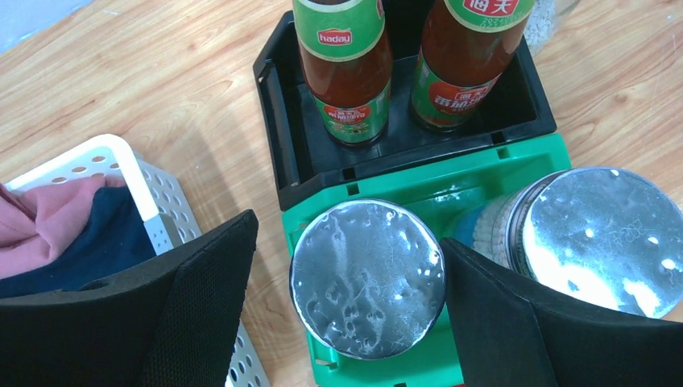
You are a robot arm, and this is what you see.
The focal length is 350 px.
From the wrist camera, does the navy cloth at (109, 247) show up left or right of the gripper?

left

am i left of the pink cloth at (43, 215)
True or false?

False.

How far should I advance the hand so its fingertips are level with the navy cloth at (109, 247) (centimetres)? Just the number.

3.6

